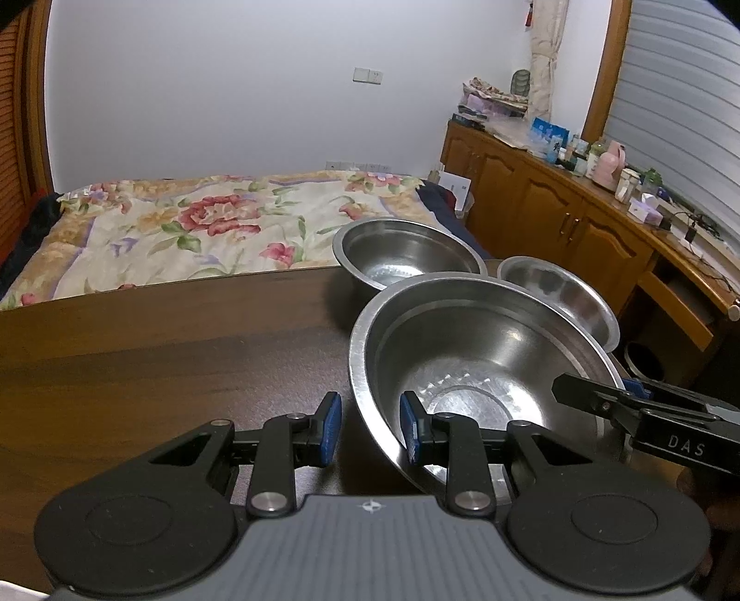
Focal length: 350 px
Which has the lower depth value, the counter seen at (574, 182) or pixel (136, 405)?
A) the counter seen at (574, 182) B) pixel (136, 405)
B) pixel (136, 405)
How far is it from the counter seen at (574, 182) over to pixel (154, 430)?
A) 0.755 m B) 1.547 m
B) 1.547 m
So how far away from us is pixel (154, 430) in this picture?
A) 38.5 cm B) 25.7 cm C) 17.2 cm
C) 17.2 cm
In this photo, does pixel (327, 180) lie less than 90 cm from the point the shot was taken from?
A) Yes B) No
B) No
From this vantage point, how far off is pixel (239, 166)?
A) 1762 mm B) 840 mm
A) 1762 mm
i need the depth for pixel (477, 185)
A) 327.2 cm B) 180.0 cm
B) 180.0 cm
